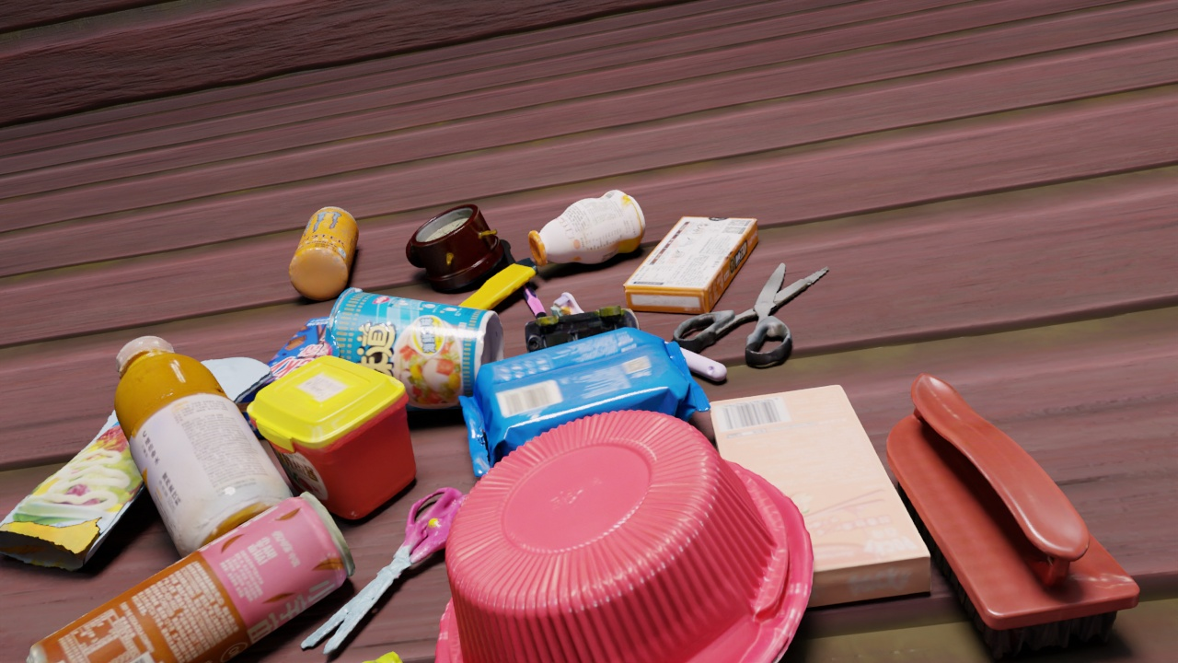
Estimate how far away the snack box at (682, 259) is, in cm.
75.6
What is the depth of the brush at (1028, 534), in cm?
40.3
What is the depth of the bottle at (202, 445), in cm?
53.5
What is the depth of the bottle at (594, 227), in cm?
81.3
